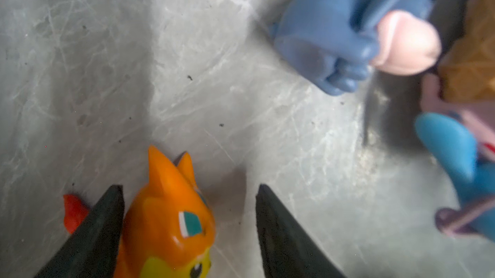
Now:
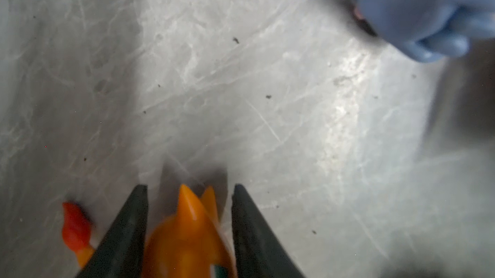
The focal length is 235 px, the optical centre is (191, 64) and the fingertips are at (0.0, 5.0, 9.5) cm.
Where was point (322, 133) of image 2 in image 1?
[270, 155]
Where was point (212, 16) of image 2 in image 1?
[168, 58]
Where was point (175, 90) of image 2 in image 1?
[143, 121]
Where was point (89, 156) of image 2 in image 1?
[76, 181]
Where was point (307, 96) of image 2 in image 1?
[254, 123]
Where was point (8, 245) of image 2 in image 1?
[13, 264]
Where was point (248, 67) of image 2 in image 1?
[202, 100]
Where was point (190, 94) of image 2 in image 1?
[156, 124]
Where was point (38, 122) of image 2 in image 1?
[33, 152]
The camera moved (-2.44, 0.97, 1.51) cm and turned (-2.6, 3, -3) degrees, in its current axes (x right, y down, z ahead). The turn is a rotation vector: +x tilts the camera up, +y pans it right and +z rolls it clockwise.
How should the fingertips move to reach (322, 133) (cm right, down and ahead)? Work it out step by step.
Same point in image 1: (270, 155)
Lens distortion: small
Corrected for the turn = (270, 155) rotated by (2.6, -3, 3) degrees = (251, 145)
Disparity in x = 251 − 322 = -71 px
Pixels from centre = 251 − 191 = 60 px
Depth = (focal length × move right − pixels from centre × move ahead) ÷ disparity = (235 × (-2.44) − 60 × 1.51) ÷ (-71) = (-573.4 − 90.6) ÷ (-71) = -664 ÷ (-71) = 9.4 cm
Right of the camera = (x − centre x) × depth ÷ focal length = (322 − 191) × 9.4 ÷ 235 = 5.2 cm
Down from the camera = (y − centre y) × depth ÷ focal length = (133 − 64) × 9.4 ÷ 235 = 2.8 cm
From the fingertips = (right, down, depth) − fingertips = (5.2, 2.8, 9.4) − (0.0, 5.0, 9.5) = (5.2, -2.2, -0.1) cm
Between the fingers? no
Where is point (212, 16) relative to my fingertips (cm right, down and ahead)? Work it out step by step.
Same point in image 1: (168, 58)
Lens distortion: small
Corrected for the turn = (168, 58) rotated by (2.6, -3, 3) degrees = (156, 46)
Disparity in x = 156 − 212 = -56 px
Pixels from centre = 156 − 191 = -35 px
Depth = (focal length × move right − pixels from centre × move ahead) ÷ disparity = (235 × (-2.44) − (-35) × 1.51) ÷ (-56) = (-573.4 − (-52.85)) ÷ (-56) = -520.55 ÷ (-56) = 9.3 cm
Right of the camera = (x − centre x) × depth ÷ focal length = (212 − 191) × 9.3 ÷ 235 = 0.8 cm
Down from the camera = (y − centre y) × depth ÷ focal length = (16 − 64) × 9.3 ÷ 235 = -1.9 cm
From the fingertips = (right, down, depth) − fingertips = (0.8, -1.9, 9.3) − (0.0, 5.0, 9.5) = (0.8, -6.9, -0.2) cm
Between the fingers? no
